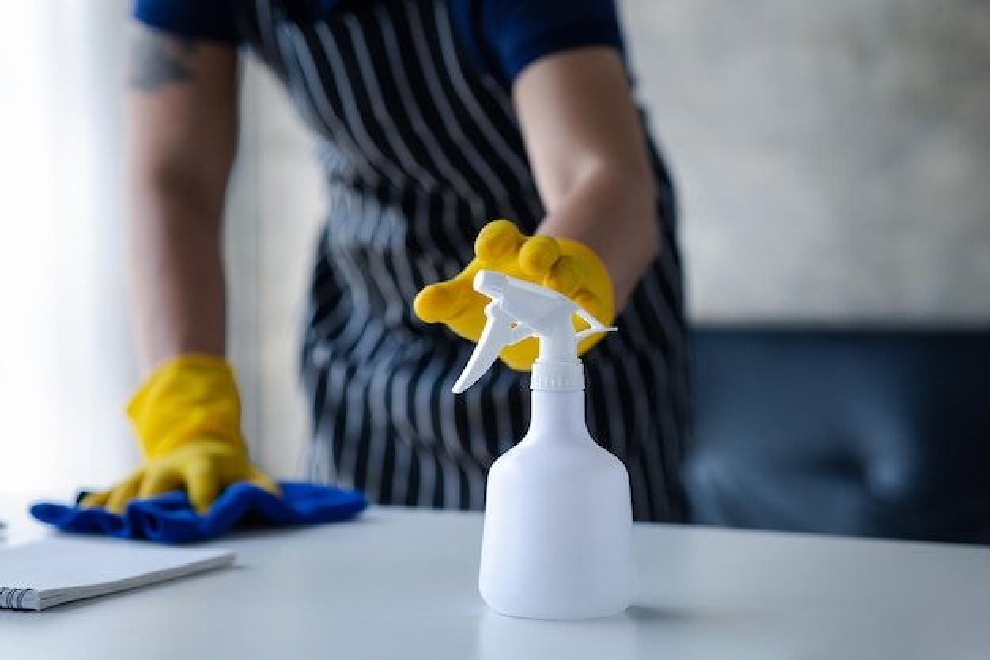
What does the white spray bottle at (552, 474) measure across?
8.6 centimetres

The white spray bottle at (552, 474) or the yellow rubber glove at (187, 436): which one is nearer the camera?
the white spray bottle

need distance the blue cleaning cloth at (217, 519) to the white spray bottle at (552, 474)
40.3 centimetres

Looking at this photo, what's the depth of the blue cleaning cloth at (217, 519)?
146.2 centimetres

